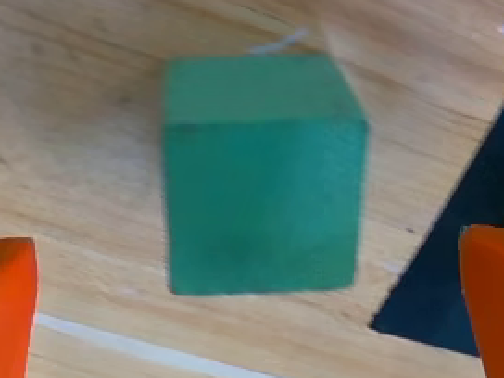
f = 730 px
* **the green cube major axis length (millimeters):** 55
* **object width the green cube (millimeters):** 39
